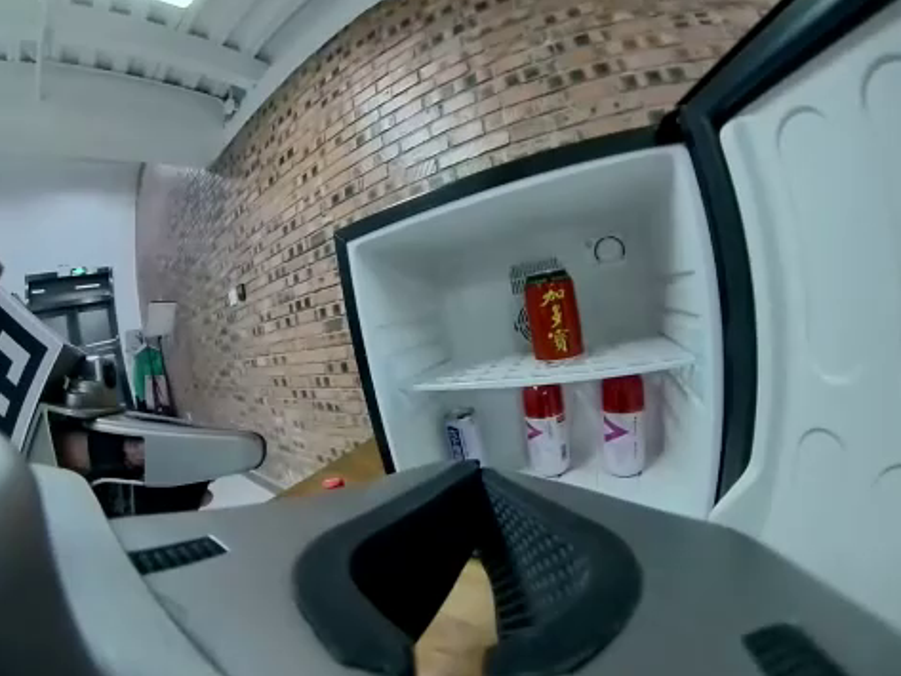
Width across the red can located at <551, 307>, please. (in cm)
6.3
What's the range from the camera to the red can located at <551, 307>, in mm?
337
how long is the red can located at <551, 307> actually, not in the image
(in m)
0.103
